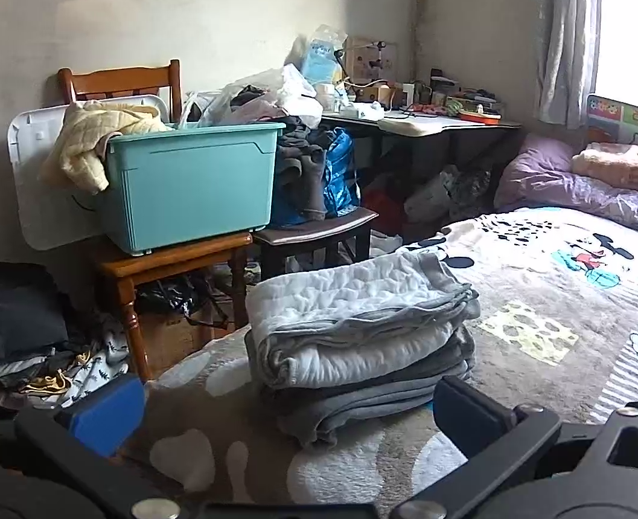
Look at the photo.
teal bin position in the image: x=191, y=188
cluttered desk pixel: x=421, y=122
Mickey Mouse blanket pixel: x=559, y=333
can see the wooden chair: 1.
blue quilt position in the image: Not in the image.
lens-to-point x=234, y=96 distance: 53.1 in.
